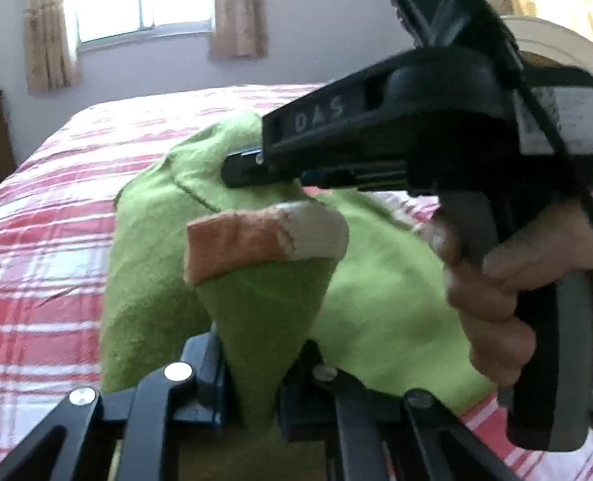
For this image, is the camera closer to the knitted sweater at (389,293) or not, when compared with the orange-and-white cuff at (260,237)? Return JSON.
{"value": false}
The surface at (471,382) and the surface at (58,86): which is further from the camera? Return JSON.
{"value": "surface at (58,86)"}
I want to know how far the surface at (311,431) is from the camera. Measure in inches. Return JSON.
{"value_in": 2.6}
